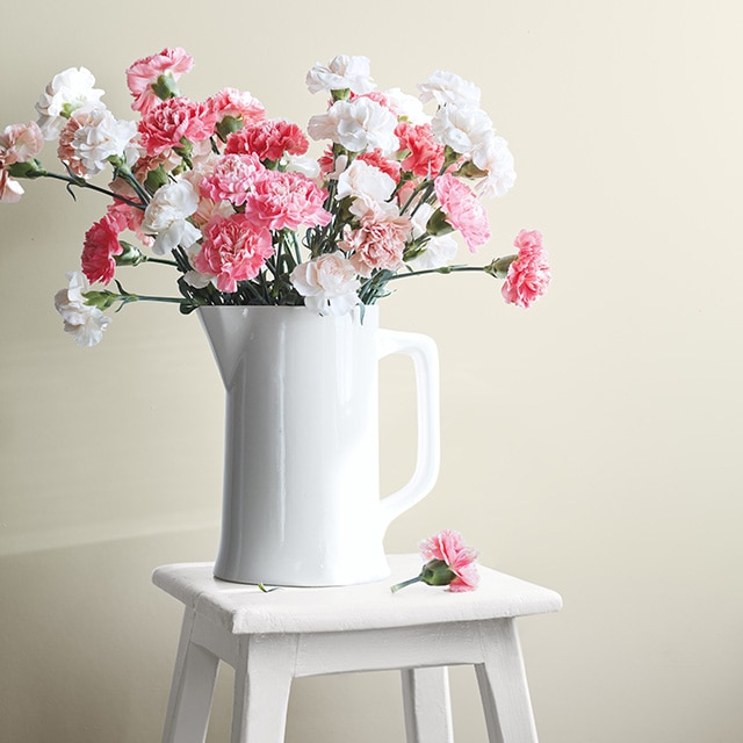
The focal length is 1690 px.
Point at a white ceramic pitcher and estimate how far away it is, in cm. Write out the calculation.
Position in the image: (312, 441)
Edge pixels: (310, 585), (312, 314)
Apparent span = √((312 − 310)² + (585 − 314)²) = 271 px
Physical span ≈ 22.9 cm
Distance = focal length × physical span ÷ apparent span = 1690 × 22.9 ÷ 271 = 142.8 cm
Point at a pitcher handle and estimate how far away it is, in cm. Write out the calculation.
Position in the image: (426, 418)
Edge pixels: (410, 506), (417, 334)
Apparent span = √((417 − 410)² + (506 − 334)²) = 172 px
Physical span ≈ 15.6 cm
Distance = focal length × physical span ÷ apparent span = 1690 × 15.6 ÷ 172 = 153.3 cm
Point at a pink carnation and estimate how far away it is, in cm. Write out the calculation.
Position in the image: (286, 201)
Edge pixels: (247, 197), (330, 214)
Apparent span = √((330 − 247)² + (214 − 197)²) = 85 px
Physical span ≈ 6.6 cm
Distance = focal length × physical span ÷ apparent span = 1690 × 6.6 ÷ 85 = 131.2 cm
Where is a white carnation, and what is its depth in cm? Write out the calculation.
Position in the image: (356, 125)
Edge pixels: (310, 121), (394, 130)
Apparent span = √((394 − 310)² + (130 − 121)²) = 84 px
Physical span ≈ 6.8 cm
Distance = focal length × physical span ÷ apparent span = 1690 × 6.8 ÷ 84 = 136.8 cm
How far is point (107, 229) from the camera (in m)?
1.409
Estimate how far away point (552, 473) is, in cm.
175.6
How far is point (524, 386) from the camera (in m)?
1.749
